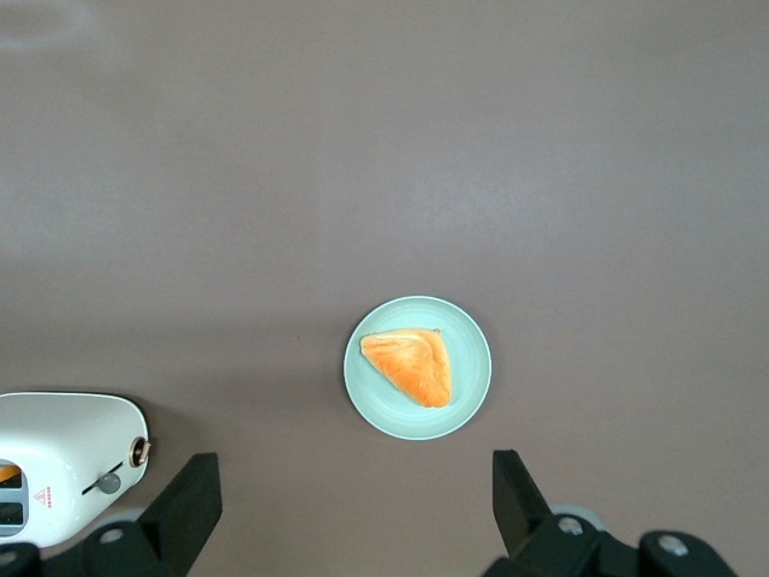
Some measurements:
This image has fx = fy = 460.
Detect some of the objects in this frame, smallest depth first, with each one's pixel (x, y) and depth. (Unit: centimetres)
white toaster: [65, 458]; 50.3 cm
bread slice: [416, 361]; 61.0 cm
light green plate: [386, 409]; 64.3 cm

